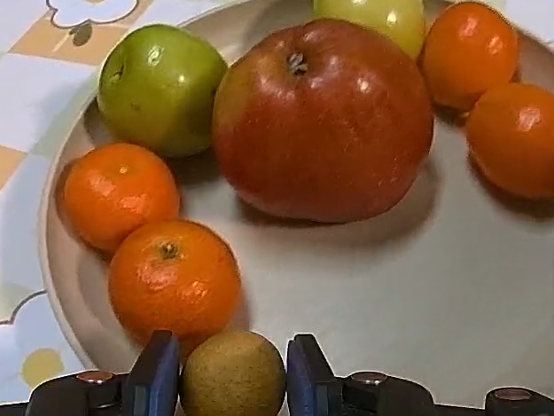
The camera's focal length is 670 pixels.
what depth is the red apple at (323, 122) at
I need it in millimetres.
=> 181 millimetres
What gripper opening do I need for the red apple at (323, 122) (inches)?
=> 2.7 inches
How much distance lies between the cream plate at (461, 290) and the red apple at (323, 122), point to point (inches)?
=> 2.7 inches
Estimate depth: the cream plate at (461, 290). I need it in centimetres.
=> 19.5 centimetres
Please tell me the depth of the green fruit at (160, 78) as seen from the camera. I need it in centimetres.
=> 21.1 centimetres
